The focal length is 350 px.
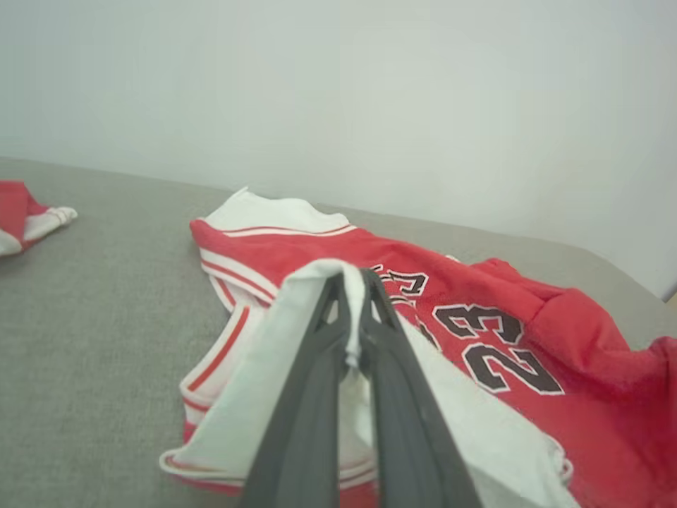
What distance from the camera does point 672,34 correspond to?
64.3 centimetres

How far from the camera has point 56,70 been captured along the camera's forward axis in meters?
0.455

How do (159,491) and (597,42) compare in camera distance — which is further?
(597,42)

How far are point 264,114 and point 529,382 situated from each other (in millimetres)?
506

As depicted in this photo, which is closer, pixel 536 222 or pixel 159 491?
pixel 159 491

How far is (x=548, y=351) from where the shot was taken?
267mm

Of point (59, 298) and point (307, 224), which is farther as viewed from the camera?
point (307, 224)

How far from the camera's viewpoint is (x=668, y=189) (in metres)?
0.863

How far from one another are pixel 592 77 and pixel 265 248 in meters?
0.745

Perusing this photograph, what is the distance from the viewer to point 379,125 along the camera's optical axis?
1.968 ft

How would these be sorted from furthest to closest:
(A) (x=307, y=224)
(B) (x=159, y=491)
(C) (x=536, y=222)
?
(C) (x=536, y=222)
(A) (x=307, y=224)
(B) (x=159, y=491)

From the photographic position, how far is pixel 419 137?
62.8 cm

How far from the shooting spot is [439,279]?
0.988ft

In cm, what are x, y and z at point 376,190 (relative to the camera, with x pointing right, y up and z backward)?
(7.3, 12.2, -66.1)

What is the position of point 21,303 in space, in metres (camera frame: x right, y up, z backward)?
(-0.189, -0.029, -0.196)

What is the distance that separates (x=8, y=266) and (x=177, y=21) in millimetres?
405

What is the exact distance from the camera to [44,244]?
24.2 cm

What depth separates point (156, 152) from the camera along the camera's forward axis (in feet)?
1.761

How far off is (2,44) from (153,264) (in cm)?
44.5

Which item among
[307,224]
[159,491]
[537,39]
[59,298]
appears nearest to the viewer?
[159,491]

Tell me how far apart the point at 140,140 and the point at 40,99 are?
133 millimetres

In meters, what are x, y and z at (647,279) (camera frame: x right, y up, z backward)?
(0.969, -0.080, -1.039)

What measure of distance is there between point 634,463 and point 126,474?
303mm
